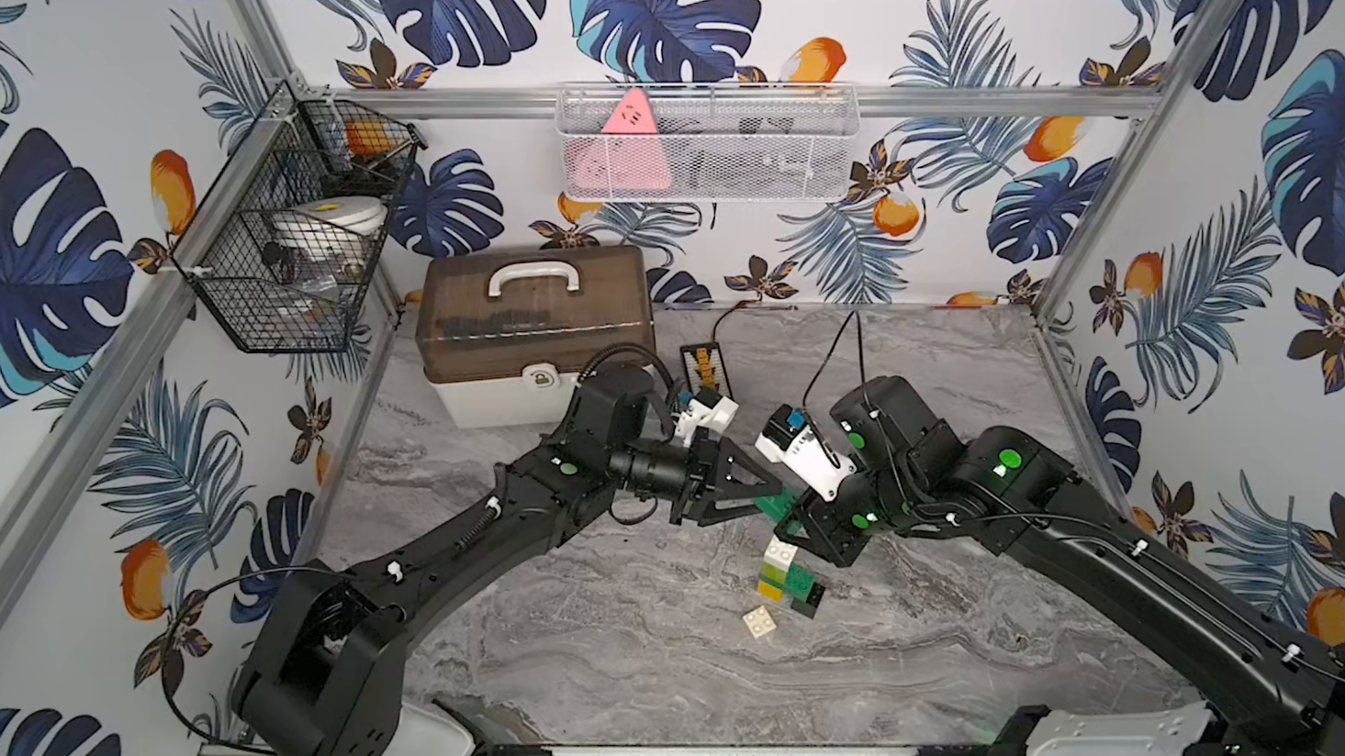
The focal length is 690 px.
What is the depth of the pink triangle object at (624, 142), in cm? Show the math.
True size: about 11.8 cm
Opposite edges: (624, 95), (624, 188)
Size in the image = 188 - 95 = 93 px
Distance from the camera = focal length * true size / size in the image = 690 * 11.8 / 93 = 87.5 cm
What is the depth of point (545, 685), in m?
0.833
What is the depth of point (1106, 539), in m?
0.456
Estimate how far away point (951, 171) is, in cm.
105.5
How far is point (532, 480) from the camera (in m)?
0.604
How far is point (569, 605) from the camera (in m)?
0.898
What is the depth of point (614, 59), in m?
0.921
